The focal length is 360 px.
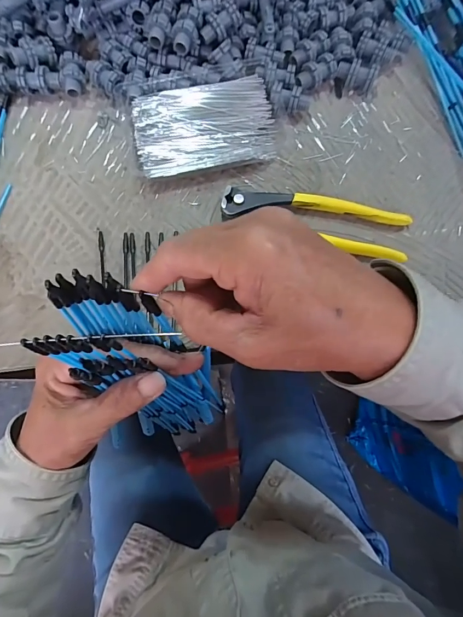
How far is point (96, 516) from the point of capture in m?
0.474

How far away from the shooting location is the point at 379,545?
0.461m

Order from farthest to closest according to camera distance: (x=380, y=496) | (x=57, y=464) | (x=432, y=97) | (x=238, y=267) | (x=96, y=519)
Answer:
(x=380, y=496)
(x=96, y=519)
(x=432, y=97)
(x=57, y=464)
(x=238, y=267)

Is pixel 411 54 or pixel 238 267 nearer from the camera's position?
pixel 238 267

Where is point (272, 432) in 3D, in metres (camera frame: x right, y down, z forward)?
(0.055, 0.164, 0.482)

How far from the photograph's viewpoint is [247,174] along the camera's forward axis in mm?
345

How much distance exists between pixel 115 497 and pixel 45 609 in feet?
0.652

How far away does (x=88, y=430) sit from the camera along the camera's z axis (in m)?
0.213

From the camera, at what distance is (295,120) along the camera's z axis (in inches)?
13.99

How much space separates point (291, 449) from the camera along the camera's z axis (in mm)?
472

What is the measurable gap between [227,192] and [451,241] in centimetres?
20.7

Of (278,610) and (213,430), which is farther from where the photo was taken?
(213,430)

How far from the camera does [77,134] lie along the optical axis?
35.3 cm

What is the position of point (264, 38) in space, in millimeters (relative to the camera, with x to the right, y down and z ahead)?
(32, -263, 355)

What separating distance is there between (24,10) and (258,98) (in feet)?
0.792

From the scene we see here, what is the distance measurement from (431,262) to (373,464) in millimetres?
809

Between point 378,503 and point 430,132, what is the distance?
3.137 feet

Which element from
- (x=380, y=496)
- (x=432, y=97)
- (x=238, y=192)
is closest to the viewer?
(x=238, y=192)

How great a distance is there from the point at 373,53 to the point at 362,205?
15.9 centimetres

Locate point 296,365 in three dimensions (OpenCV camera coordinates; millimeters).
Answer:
(28, 25, 159)

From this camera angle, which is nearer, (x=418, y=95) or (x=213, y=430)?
(x=418, y=95)

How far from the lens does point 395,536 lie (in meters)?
0.955

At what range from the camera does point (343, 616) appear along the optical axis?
0.206m
